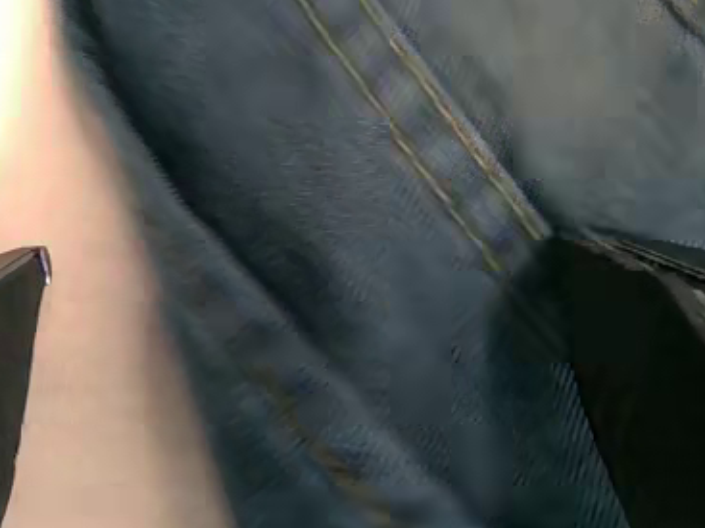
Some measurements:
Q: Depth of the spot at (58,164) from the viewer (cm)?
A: 11.5
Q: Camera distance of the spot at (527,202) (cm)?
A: 10.2
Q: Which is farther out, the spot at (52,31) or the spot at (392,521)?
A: spot at (52,31)
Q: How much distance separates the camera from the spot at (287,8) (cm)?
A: 10.6
